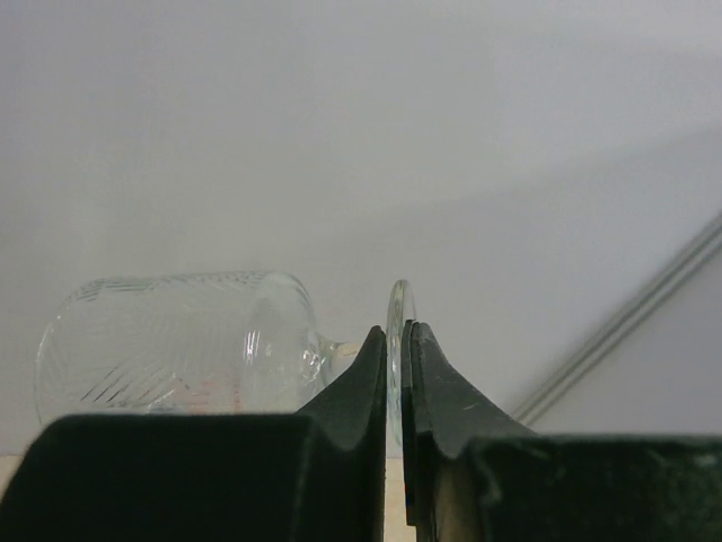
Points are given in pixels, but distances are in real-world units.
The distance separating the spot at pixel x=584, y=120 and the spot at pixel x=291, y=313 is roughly 368 millimetres.
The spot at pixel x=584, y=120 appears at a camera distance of 500 millimetres.
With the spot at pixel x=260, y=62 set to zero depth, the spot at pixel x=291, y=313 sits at 129 millimetres.
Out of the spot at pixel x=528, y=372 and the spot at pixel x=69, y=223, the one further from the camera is the spot at pixel x=528, y=372.
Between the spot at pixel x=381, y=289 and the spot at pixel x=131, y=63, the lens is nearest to the spot at pixel x=131, y=63.
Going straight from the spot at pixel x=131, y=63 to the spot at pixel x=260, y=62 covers 85 millimetres.
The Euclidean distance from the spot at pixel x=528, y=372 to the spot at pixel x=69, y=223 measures 707 millimetres.
